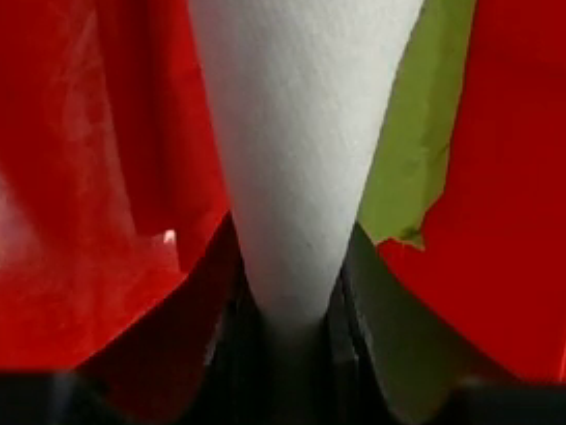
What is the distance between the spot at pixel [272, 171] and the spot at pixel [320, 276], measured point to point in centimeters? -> 2 centimetres
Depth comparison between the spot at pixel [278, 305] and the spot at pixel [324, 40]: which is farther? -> the spot at pixel [278, 305]
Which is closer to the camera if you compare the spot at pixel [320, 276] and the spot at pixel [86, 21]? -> the spot at pixel [320, 276]
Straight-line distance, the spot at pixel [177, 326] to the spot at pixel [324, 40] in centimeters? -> 4 centimetres
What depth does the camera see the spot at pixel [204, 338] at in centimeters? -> 9 centimetres
